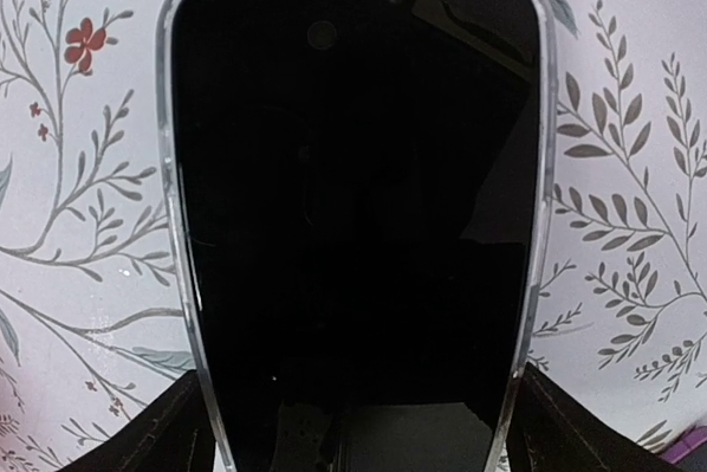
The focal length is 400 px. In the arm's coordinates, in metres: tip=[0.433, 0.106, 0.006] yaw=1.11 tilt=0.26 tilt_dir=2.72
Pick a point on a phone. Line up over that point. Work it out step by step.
Phone: pixel (352, 188)
Spot straight below the gripper: (358, 392)
Gap right in the image ~ 0.000 m
Gap up in the image ~ 0.052 m
Image right, in the arm's axes = (cos(yaw), sin(yaw)) = (cos(1.11), sin(1.11)) = (0.445, 0.896)
Image up, in the arm's axes = (-sin(yaw), cos(yaw)) = (-0.896, 0.445)
Move = gap right * image right + gap up * image up = 0.000 * (0.445, 0.896) + 0.052 * (-0.896, 0.445) = (-0.047, 0.023) m
New position = tip + move = (0.433, 0.106) + (-0.047, 0.023) = (0.386, 0.129) m
Distance to move = sqrt((-0.047)**2 + 0.023**2) = 0.052 m
Already lined up (within 0.02 m)? 0.052 >= 0.02, so no
